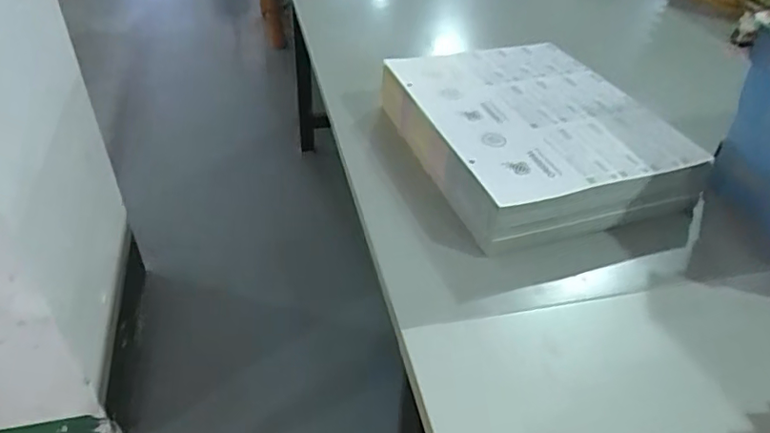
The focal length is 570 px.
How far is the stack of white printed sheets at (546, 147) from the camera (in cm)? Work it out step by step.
Edge pixels: (384, 62), (704, 185)
Physical span ≈ 41.3 cm
Apparent span = √((704 - 384)² + (185 - 62)²) = 343 px
Depth = focal length · physical span / apparent span = 570 · 41.3 / 343 = 68.6 cm
